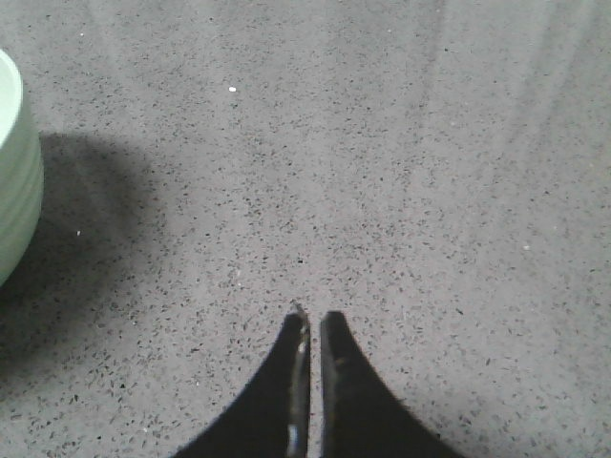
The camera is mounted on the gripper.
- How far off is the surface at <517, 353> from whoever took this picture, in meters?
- 0.229 m
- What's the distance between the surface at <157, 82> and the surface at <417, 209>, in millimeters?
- 245 mm
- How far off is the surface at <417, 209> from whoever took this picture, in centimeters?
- 29.3 cm
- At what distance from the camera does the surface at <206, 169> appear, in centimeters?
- 32.1 cm
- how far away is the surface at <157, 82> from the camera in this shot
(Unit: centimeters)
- 39.3 cm
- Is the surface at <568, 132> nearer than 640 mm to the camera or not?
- Yes
